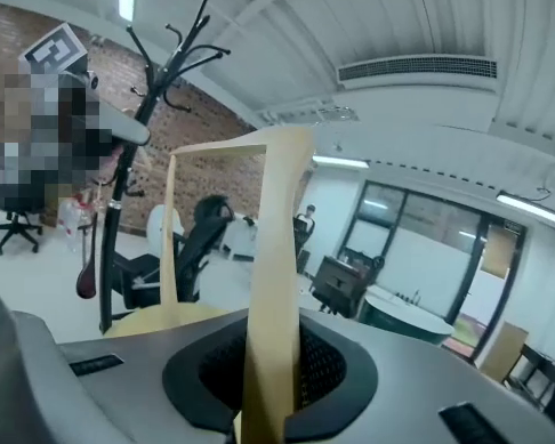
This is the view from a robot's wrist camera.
(1) Say whether point (x=247, y=194) is located less than 25 ft from the camera that shot this. Format: JSON
Solution: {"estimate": true}
(2) Range to point (x=181, y=139), in feet? Format: JSON
Solution: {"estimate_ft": 8.1}
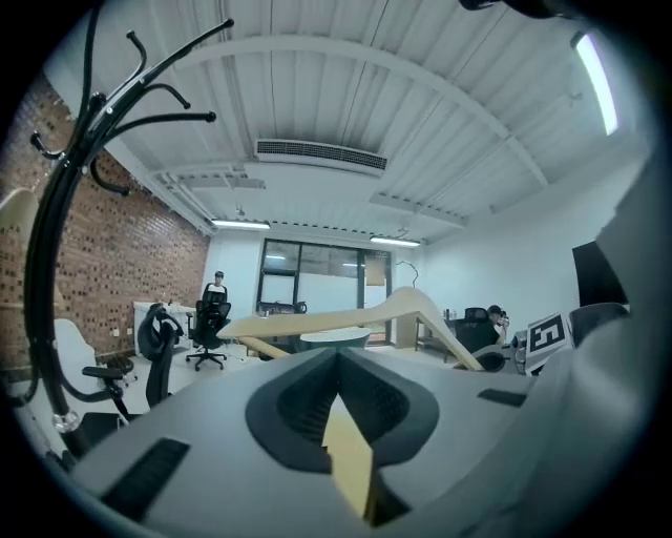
(3) Say whether point (x=292, y=184) is located less than 4 ft from the camera that shot this. Format: JSON
Solution: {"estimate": false}
(4) Range to point (x=439, y=250), in feet? Format: JSON
Solution: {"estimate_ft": 14.1}
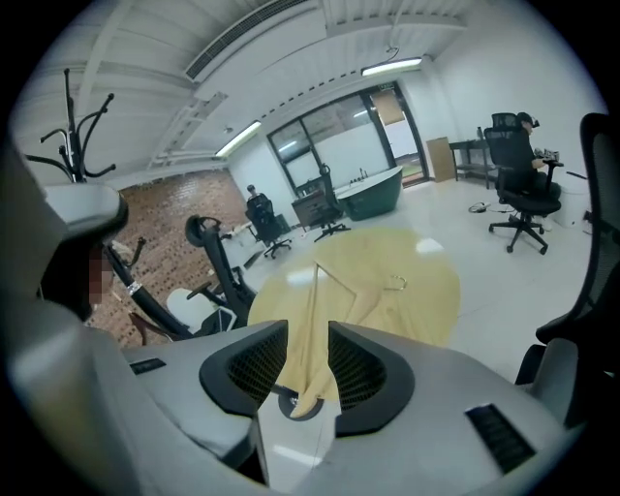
(5) Say whether point (x=303, y=235) is located less than 8.2 ft from the camera that shot this. Format: JSON
Solution: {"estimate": false}
(6) Range to point (x=296, y=122), in feet? Format: JSON
Solution: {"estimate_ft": 11.9}
